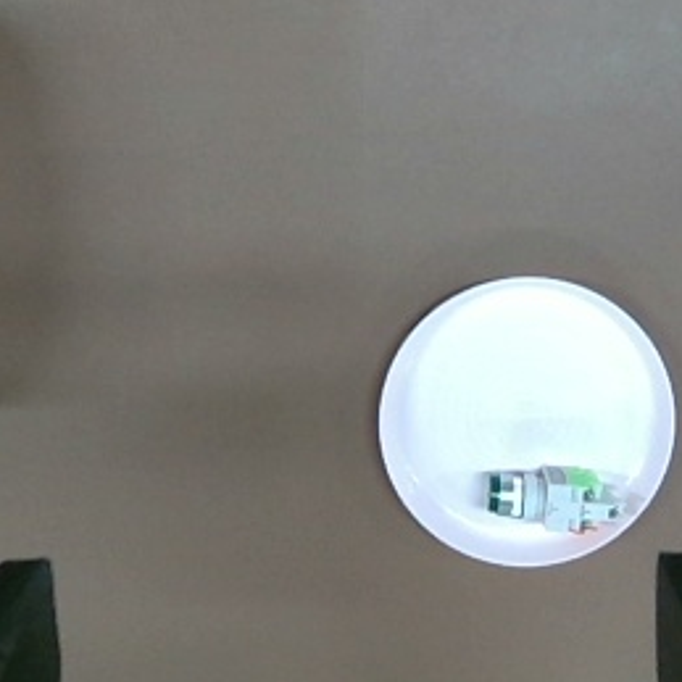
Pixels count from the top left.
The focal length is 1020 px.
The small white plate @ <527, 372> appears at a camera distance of 25.3 inches.
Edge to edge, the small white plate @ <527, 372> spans 7.2 inches.
